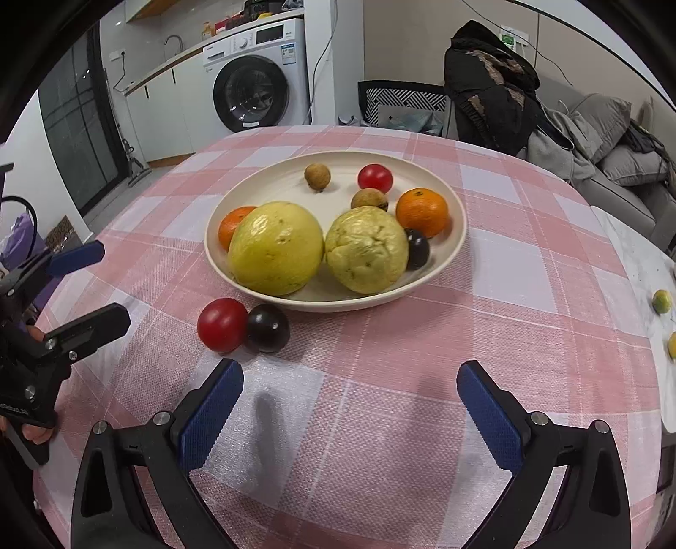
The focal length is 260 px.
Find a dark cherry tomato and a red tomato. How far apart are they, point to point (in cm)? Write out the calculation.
Dark cherry tomato: at (268, 332), depth ≈ 12.4 cm
Red tomato: at (222, 323), depth ≈ 12.3 cm
Gap across the image ≈ 2.7 cm
Depth gap = 12.4 - 12.3 = 0.1 cm
Distance = √(gap across the image² + depth gap²) = √(2.7² + 0.1²) = 2.7 cm
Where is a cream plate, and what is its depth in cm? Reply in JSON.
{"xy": [278, 182], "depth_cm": 23.6}
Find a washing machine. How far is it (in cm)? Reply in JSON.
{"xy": [252, 101], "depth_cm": 113.2}
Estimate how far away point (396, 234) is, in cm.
12.8
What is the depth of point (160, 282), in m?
0.175
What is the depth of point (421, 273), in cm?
16.1
